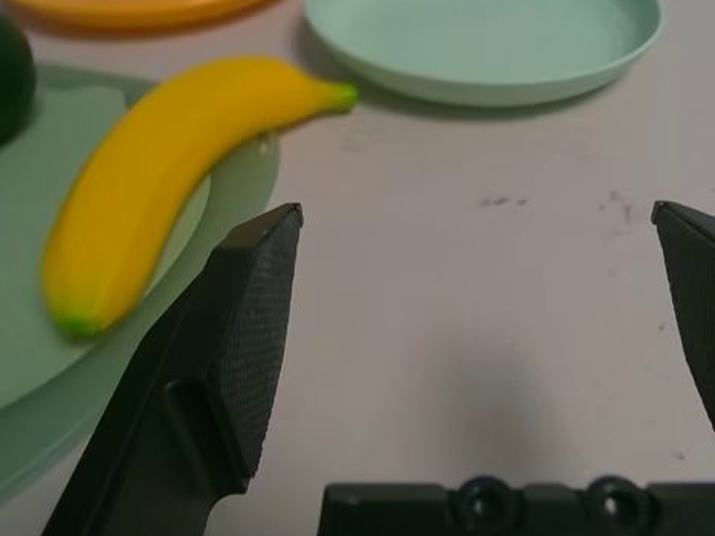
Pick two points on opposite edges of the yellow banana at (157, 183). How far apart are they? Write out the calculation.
Real size ≈ 12.9 cm
Endpoints: (44, 288), (288, 64)
Size in pixels = √((288 - 44)² + (288 - 64)²) = 331 px
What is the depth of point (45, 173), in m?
0.260
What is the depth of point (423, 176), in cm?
26.3
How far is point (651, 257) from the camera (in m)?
0.228
